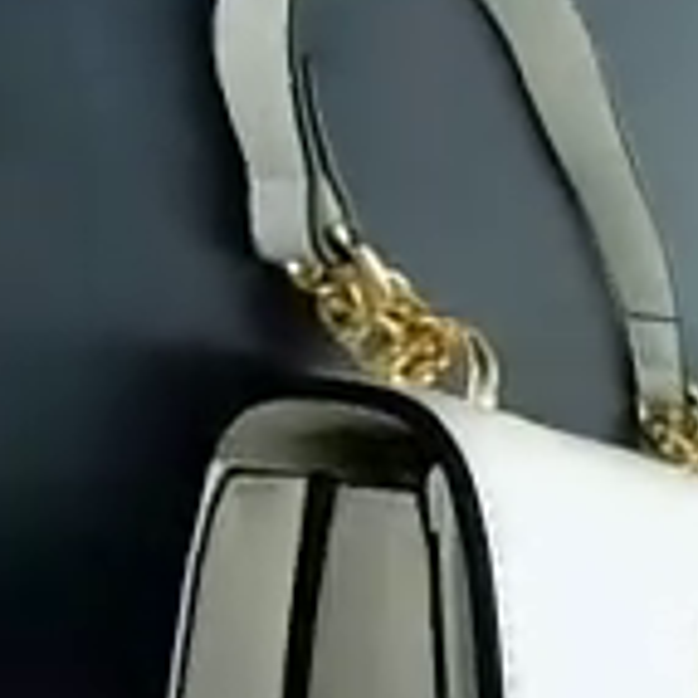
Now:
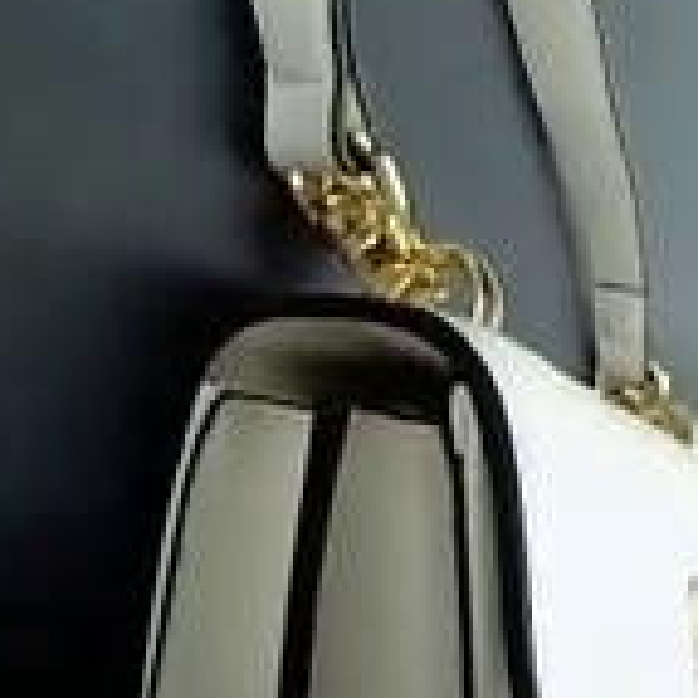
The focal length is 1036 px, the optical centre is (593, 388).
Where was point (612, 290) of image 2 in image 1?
[645, 320]
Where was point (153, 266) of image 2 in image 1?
[153, 341]
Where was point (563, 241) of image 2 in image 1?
[595, 274]
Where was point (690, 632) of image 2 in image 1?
out of view
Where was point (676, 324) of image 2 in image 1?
out of view
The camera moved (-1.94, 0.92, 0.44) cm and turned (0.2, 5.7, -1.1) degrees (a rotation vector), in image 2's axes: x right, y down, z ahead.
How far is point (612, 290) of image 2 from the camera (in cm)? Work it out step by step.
In image 1: (645, 320)
Lens distortion: small
With the camera's turn undone = (645, 320) rotated by (-0.2, -5.7, 1.1) degrees = (543, 324)
Shift in x = 543 - 612 = -69 px
Pixels from centre = 543 - 593 = -50 px
Depth = (focal length * move right - pixels from centre * move ahead) / shift = (1036 * (-1.94) - (-50) * 0.44) / (-69) = (-2009.84 - (-22)) / (-69) = -1987.84 / (-69) = 28.8 cm
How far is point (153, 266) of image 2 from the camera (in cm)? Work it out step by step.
In image 1: (153, 341)
Lens distortion: too large to triangulate
Depth: about 13.5 cm
